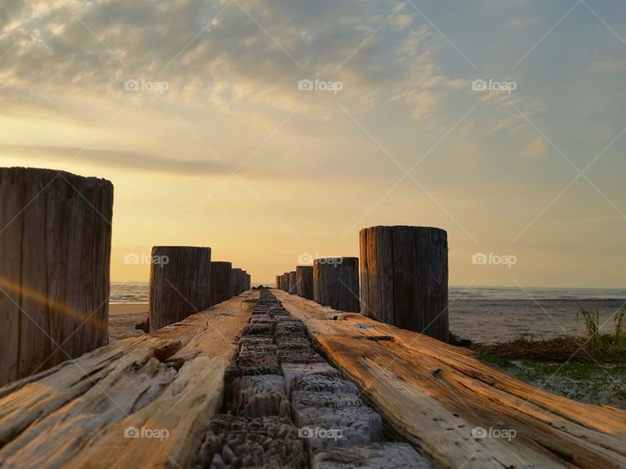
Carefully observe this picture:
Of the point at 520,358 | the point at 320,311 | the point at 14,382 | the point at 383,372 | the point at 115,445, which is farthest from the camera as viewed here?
the point at 520,358

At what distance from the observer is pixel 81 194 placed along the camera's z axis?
9.50 feet

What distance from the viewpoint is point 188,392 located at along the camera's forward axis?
91.9 inches

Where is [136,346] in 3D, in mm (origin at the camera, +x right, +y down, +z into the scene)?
(-1147, 725, 3336)

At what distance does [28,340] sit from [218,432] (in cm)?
145

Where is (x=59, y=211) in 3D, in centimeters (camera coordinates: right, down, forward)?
(-138, -12, 279)

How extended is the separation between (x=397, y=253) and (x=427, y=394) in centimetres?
319

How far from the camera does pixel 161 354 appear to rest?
3.31 meters

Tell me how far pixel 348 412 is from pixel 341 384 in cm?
42

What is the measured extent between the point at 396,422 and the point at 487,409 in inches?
19.0

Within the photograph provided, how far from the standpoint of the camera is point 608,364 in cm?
907

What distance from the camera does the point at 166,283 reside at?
24.8 feet

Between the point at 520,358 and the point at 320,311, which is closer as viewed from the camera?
the point at 320,311

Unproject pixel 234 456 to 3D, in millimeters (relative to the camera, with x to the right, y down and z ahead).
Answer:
(-244, 690, 1603)

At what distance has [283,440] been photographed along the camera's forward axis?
172 centimetres

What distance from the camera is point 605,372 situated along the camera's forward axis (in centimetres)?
848

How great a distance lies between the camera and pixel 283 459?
1.63m

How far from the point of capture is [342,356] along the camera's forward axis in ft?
10.9

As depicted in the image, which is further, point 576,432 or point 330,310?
point 330,310

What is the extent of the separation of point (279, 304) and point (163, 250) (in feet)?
7.85

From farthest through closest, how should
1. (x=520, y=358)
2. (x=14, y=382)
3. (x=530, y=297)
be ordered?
1. (x=530, y=297)
2. (x=520, y=358)
3. (x=14, y=382)

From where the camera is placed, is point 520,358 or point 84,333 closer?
point 84,333

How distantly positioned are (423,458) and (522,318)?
75.3 ft
